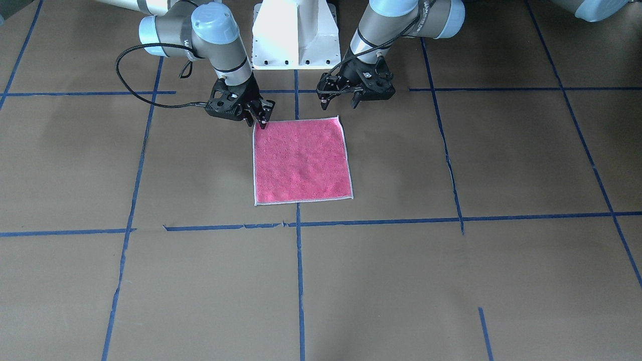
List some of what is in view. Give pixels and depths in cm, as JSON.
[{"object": "white mounting post", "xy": [286, 34], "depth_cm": 100.4}]
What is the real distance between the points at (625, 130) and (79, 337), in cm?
148.1
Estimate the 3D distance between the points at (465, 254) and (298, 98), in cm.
60.0
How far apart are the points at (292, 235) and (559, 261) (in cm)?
63.7
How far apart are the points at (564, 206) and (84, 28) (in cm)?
146.2
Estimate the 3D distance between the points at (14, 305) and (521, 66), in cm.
145.2
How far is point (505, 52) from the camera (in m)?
1.09
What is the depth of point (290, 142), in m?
0.92
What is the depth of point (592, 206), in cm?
88.7
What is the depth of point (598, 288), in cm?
80.6
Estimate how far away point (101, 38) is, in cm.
104.8
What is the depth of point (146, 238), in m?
0.81
